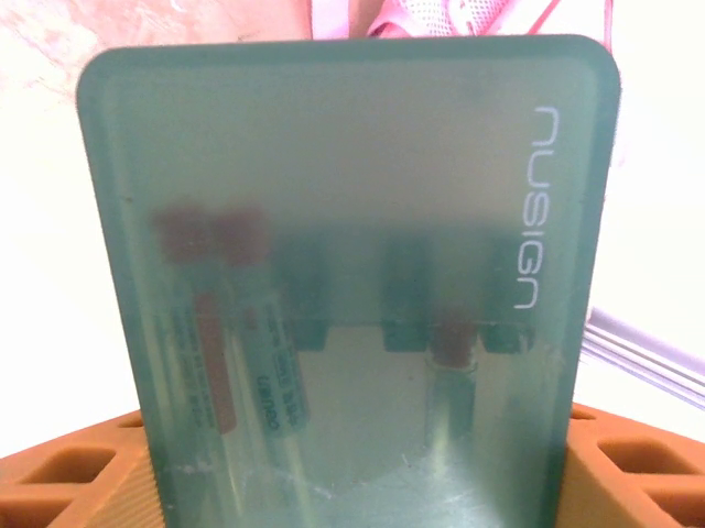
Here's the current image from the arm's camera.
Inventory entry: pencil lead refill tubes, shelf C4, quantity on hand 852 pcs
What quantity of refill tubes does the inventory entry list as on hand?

852 pcs

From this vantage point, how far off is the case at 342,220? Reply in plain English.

6.0 centimeters.

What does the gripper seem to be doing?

It seems to be holding or picking up a plastic case with small items inside.

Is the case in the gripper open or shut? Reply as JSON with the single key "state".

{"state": "shut"}

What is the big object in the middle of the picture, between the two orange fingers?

a translucent green plastic case

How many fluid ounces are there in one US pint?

16 fluid ounces

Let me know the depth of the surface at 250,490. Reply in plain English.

Close to 7.0 centimeters.

